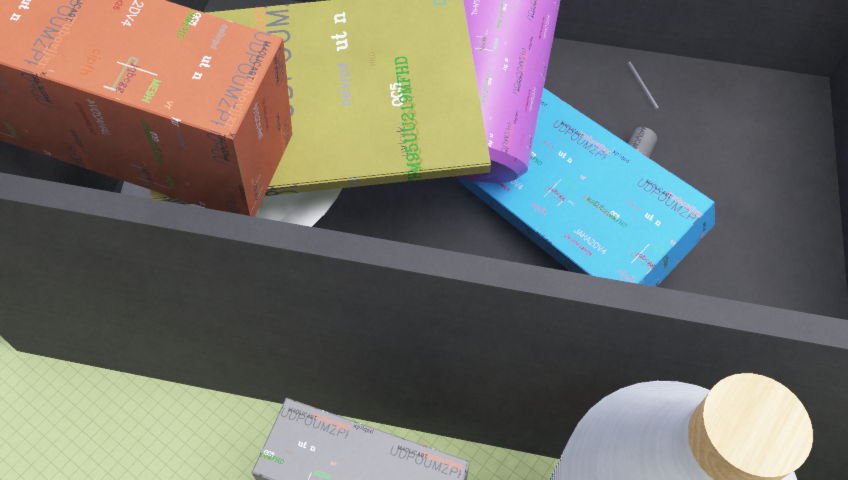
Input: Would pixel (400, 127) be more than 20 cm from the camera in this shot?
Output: Yes
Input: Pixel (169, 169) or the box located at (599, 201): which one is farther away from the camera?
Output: box located at (599, 201)
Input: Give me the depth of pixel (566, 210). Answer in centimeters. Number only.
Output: 56.5
